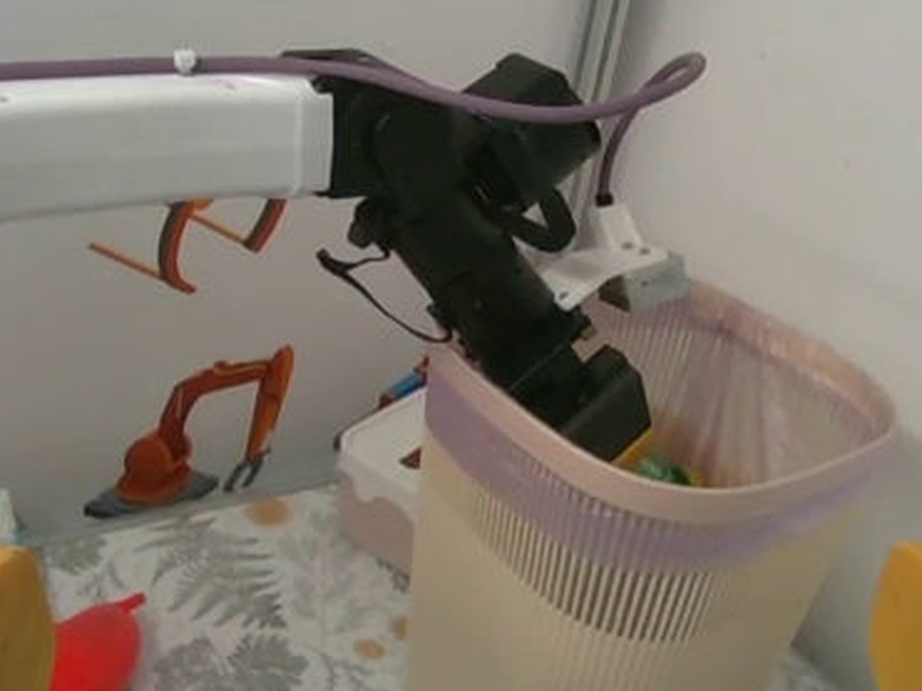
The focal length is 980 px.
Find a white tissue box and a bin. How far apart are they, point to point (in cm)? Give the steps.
White tissue box: at (378, 488), depth ≈ 80.8 cm
Bin: at (627, 637), depth ≈ 51.1 cm
Gap in the image plane ≈ 15.3 cm
Depth gap = 80.8 − 51.1 = 29.7 cm
Total distance = √(gap in the image plane² + depth gap²) = √(15.3² + 29.7²) = 33.4 cm
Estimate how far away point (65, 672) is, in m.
0.598
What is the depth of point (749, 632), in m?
0.538
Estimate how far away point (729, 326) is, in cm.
70.2
